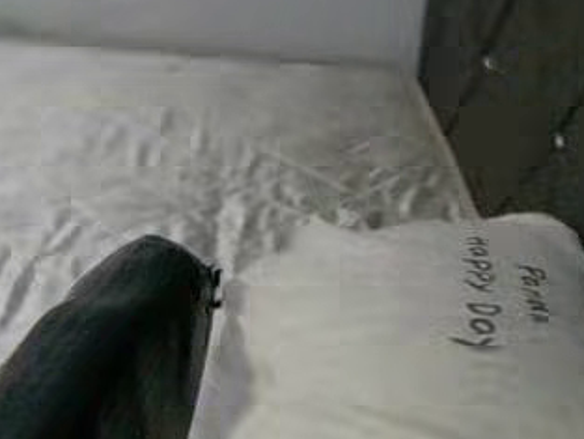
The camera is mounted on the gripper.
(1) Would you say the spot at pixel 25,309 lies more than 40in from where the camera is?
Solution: no
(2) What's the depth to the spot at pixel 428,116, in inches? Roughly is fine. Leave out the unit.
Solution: 48
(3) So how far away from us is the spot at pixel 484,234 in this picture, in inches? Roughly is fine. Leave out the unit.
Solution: 24
